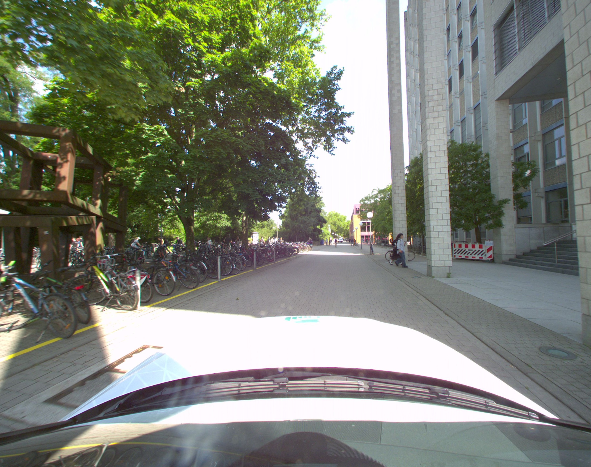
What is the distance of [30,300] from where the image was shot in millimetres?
3492

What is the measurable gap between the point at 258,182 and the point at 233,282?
195 inches

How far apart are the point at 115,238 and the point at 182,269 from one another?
6.37m

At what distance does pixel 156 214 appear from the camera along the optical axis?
13828mm

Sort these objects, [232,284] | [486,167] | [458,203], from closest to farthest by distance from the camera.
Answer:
1. [232,284]
2. [458,203]
3. [486,167]

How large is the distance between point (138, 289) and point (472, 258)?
17.5 meters

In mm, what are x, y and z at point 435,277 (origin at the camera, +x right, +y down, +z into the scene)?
(4686, 1543, 7637)

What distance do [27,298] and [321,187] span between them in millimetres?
15606

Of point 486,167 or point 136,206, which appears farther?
point 486,167

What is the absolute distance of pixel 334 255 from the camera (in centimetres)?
1946

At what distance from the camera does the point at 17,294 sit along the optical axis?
11.3 ft

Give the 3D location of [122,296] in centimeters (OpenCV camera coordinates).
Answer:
(-349, 125, 436)

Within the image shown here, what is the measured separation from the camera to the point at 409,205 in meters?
18.4

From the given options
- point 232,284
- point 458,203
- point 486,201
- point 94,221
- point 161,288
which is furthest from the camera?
point 458,203

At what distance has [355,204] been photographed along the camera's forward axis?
2725 inches

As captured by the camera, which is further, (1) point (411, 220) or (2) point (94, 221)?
(1) point (411, 220)

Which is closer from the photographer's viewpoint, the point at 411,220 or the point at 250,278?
the point at 250,278

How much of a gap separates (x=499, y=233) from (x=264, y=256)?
13.5m

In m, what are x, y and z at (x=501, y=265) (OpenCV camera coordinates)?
(9.87, 1.62, 10.82)

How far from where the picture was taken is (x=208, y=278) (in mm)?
7385

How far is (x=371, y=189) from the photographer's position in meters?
51.8

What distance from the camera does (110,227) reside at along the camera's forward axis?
9.06 meters

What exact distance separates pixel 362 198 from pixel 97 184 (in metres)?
49.3
